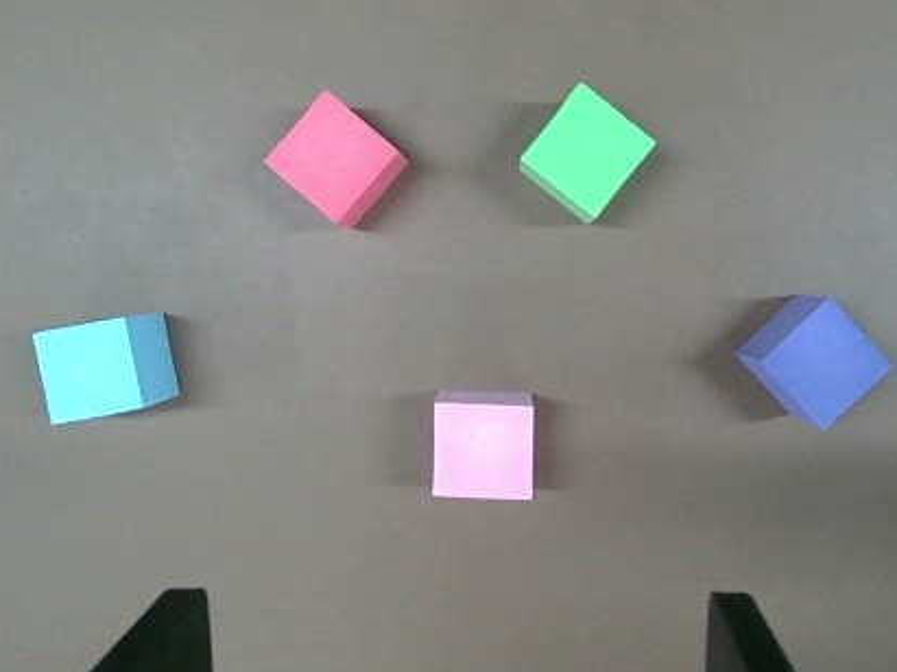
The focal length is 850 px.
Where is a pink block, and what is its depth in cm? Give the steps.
Pixel: (337, 160)
Endpoints: (306, 196), (367, 125)
Size in the image = √((367 − 306)² + (196 − 125)²) = 94 px
Actual size ≈ 5.8 cm
Distance from the camera = focal length × actual size / size in the image = 850 × 5.8 / 94 = 52.4 cm
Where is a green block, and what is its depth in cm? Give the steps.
Pixel: (588, 149)
Endpoints: (552, 194), (618, 113)
Size in the image = √((618 − 552)² + (194 − 113)²) = 104 px
Actual size ≈ 6.4 cm
Distance from the camera = focal length × actual size / size in the image = 850 × 6.4 / 104 = 52.3 cm
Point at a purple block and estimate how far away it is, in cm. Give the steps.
Pixel: (817, 361)
Endpoints: (775, 317), (854, 401)
Size in the image = √((854 − 775)² + (401 − 317)²) = 115 px
Actual size ≈ 7.3 cm
Distance from the camera = focal length × actual size / size in the image = 850 × 7.3 / 115 = 54.0 cm
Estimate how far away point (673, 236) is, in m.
0.583
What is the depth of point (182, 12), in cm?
57.0
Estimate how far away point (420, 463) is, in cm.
59.0
